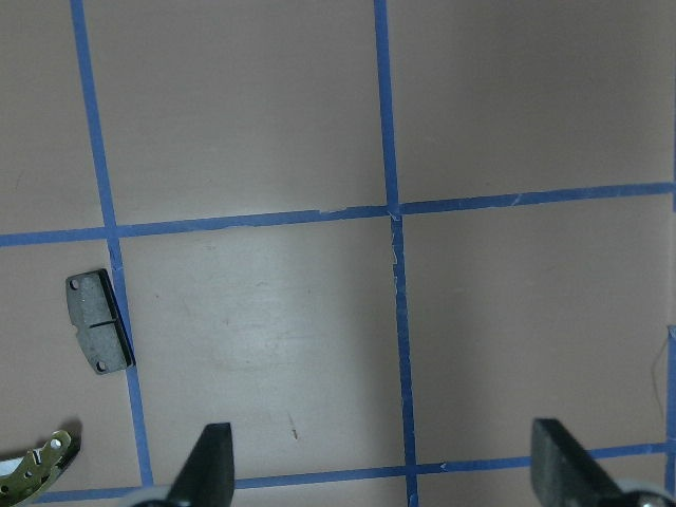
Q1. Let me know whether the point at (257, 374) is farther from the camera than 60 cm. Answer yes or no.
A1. no

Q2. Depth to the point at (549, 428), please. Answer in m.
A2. 0.125 m

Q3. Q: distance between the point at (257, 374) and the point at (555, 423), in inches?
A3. 14.0 in

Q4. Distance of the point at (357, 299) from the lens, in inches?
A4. 17.2 in

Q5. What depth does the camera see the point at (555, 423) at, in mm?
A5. 126 mm

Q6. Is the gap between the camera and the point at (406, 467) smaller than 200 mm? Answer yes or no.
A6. no

